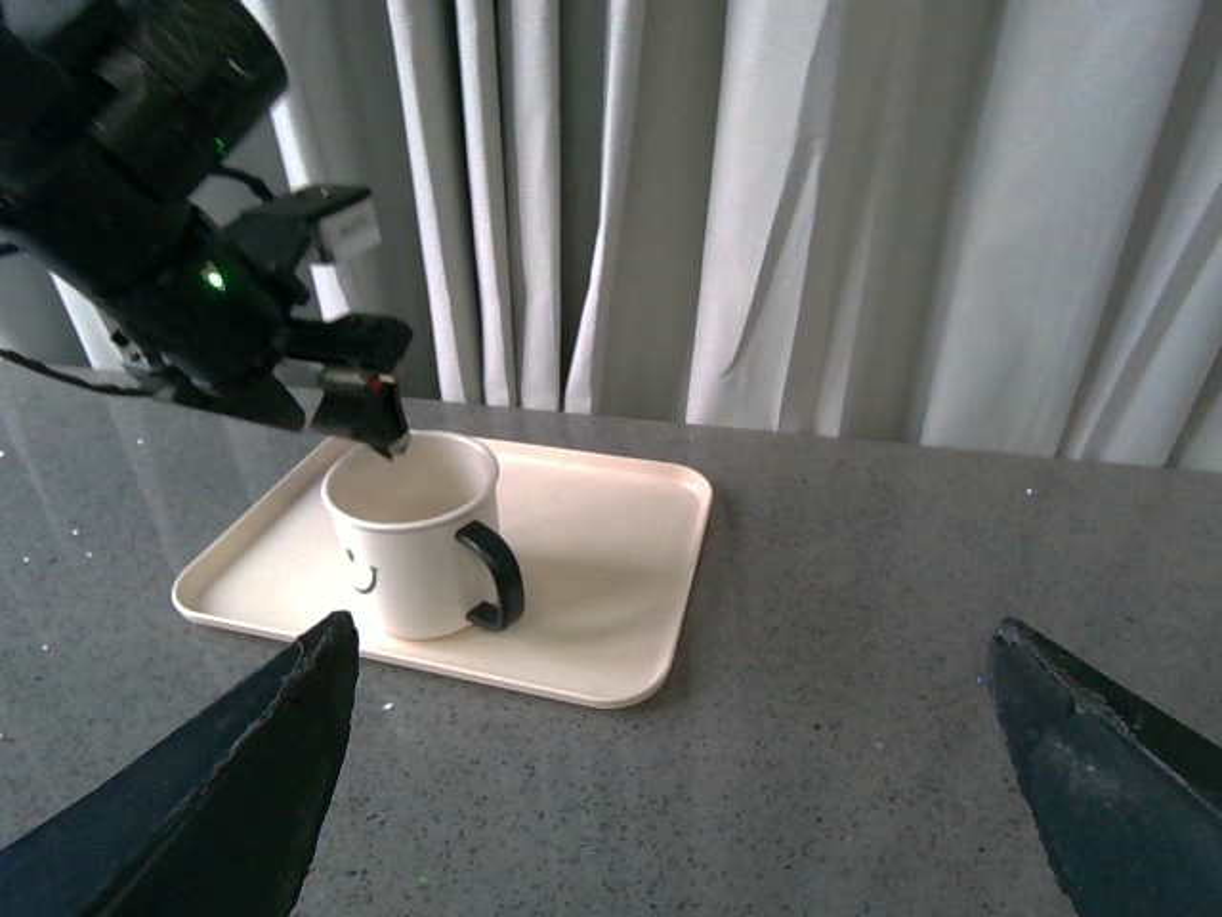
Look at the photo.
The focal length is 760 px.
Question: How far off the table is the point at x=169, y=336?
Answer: 19.9 cm

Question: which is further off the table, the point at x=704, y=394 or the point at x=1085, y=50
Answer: The point at x=1085, y=50

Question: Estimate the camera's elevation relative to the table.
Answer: 31.1 cm

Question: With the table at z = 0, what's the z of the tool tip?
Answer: 23.9 cm

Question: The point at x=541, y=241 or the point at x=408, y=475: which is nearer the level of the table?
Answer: The point at x=408, y=475

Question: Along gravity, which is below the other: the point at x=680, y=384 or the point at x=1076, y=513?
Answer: The point at x=1076, y=513

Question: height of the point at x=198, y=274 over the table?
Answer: 22.2 cm

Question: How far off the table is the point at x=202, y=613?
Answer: 0.0 cm

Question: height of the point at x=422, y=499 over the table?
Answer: 5.3 cm

